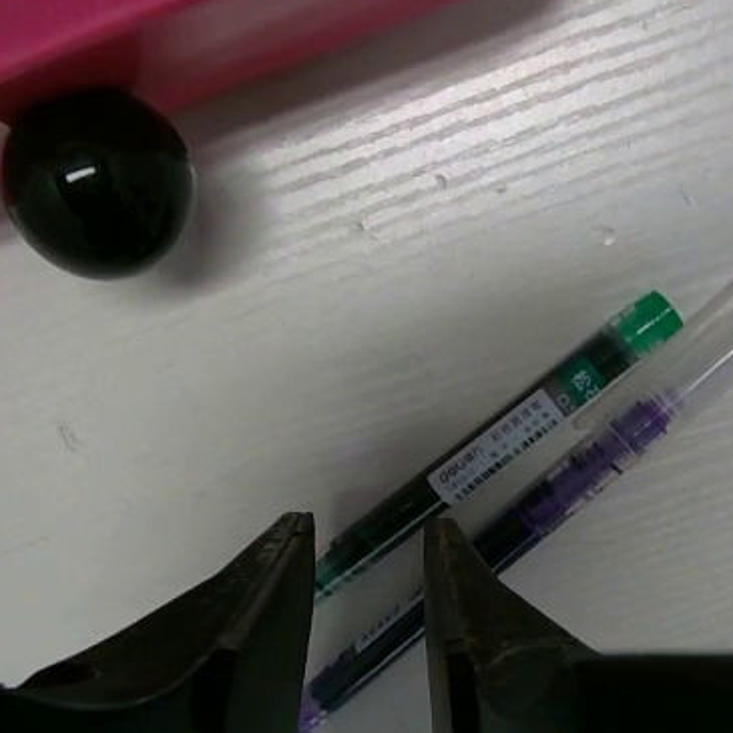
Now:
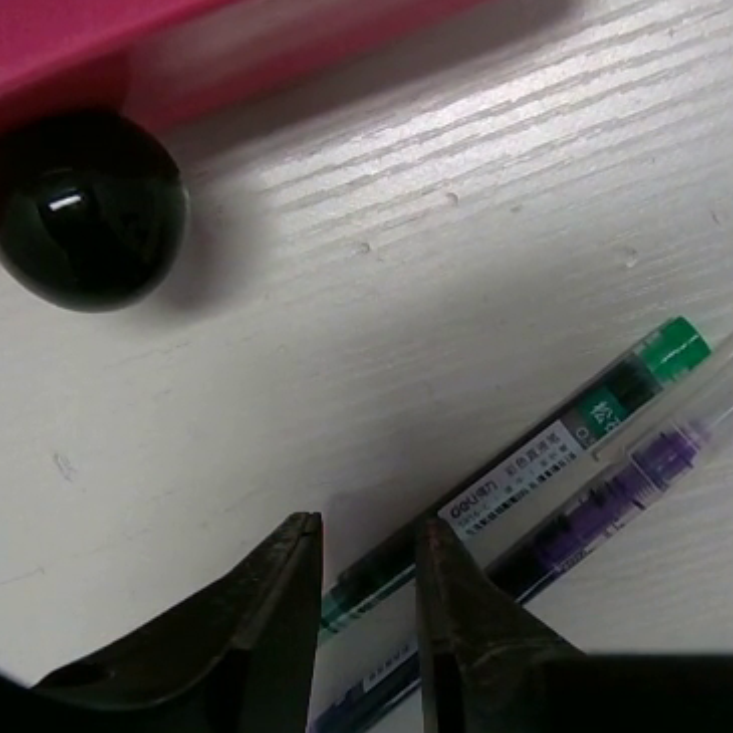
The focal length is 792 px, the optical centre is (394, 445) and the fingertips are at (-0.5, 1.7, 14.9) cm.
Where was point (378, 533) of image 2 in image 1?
[370, 498]
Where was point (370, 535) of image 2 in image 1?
[363, 499]
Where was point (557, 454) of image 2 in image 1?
[539, 421]
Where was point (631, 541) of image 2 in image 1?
[610, 504]
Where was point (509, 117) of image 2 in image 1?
[493, 104]
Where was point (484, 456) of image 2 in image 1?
[472, 423]
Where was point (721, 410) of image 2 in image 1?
[693, 379]
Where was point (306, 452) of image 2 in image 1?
[302, 422]
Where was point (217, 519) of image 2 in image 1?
[215, 488]
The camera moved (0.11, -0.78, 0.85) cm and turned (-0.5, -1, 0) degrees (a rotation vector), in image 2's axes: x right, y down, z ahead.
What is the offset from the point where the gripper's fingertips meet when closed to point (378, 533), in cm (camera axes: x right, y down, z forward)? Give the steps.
In image 1: (370, 498)
Lens distortion: small
Without the rotation = (370, 498) rotated by (0.5, 1, 0) degrees = (384, 491)
Shift in y = 491 - 533 = -42 px
Pixels from centre = 491 - 445 = 46 px
Depth = (focal length · move down - pixels from centre · move ahead) / shift = (792 · (-0.78) - 46 · 0.85) / (-42) = (-617.76 - 39.1) / (-42) = -656.86 / (-42) = 15.6 cm
Right of the camera = (x - centre x) · depth / focal length = (378 - 394) · 15.6 / 792 = -0.3 cm
Down from the camera = (y - centre y) · depth / focal length = (533 - 445) · 15.6 / 792 = 1.7 cm
Offset = (right, down, depth) - fingertips = (-0.3, 1.7, 15.6) - (-0.5, 1.7, 14.9) = (0.2, 0.0, 0.7) cm
Would closing now pinch that exact spot? yes
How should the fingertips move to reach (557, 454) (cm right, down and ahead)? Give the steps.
In image 1: (539, 421)
Lens distortion: small
Without the rotation = (539, 421) rotated by (0.5, 1, 0) degrees = (553, 414)
Shift in y = 414 - 454 = -40 px
Pixels from centre = 414 - 445 = -31 px
Depth = (focal length · move down - pixels from centre · move ahead) / shift = (792 · (-0.78) - (-31) · 0.85) / (-40) = (-617.76 - (-26.35)) / (-40) = -591.41 / (-40) = 14.8 cm
Right of the camera = (x - centre x) · depth / focal length = (557 - 394) · 14.8 / 792 = 3.0 cm
Down from the camera = (y - centre y) · depth / focal length = (454 - 445) · 14.8 / 792 = 0.2 cm
Offset = (right, down, depth) - fingertips = (3.0, 0.2, 14.8) - (-0.5, 1.7, 14.9) = (3.5, -1.5, -0.1) cm
Would closing now pinch that exact spot? maybe
